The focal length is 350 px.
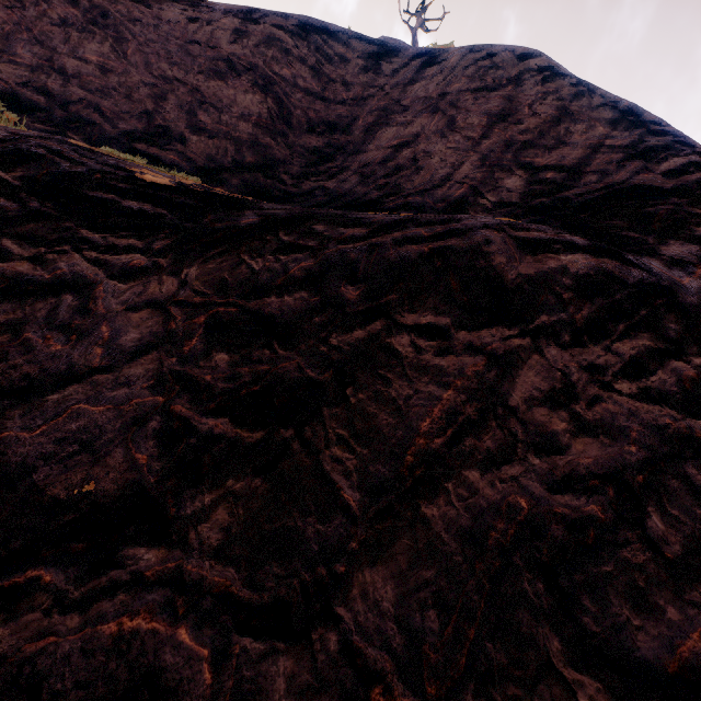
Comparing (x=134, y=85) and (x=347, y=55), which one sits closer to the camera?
(x=134, y=85)

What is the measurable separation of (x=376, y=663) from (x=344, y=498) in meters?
0.68

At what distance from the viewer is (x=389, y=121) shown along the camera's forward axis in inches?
305

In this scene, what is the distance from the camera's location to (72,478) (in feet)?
5.91

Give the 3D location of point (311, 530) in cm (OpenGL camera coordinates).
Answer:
(-20, -91, -178)

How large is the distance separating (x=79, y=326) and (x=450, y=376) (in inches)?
104

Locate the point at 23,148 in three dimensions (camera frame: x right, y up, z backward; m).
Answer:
(-3.56, 2.20, -3.82)

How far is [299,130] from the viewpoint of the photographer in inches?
315

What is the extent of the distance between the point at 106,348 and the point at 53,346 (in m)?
0.33

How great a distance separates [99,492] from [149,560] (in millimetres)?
449

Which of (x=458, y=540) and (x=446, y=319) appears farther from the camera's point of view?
(x=446, y=319)

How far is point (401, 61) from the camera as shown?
9.09m

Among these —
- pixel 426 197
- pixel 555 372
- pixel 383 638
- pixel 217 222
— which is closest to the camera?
pixel 383 638

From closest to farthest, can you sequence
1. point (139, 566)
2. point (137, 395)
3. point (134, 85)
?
point (139, 566) → point (137, 395) → point (134, 85)

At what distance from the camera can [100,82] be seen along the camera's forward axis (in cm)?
688

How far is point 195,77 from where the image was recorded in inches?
297

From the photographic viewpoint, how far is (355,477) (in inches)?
77.8

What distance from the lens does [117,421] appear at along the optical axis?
205cm

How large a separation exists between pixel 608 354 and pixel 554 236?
1303 millimetres

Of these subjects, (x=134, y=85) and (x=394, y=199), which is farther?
(x=134, y=85)

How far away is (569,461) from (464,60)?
9.34 meters

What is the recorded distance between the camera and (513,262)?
2.88 meters

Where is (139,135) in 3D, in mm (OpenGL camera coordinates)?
(-3938, 4020, -6547)
